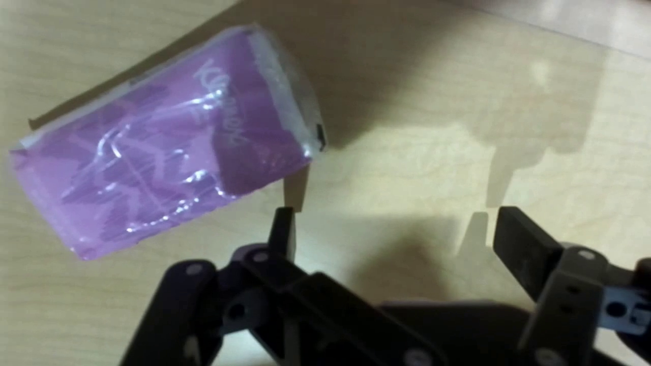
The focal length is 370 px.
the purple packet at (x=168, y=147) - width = 0.06 m.
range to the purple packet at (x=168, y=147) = 0.14 m.
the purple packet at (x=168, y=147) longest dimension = 0.12 m.
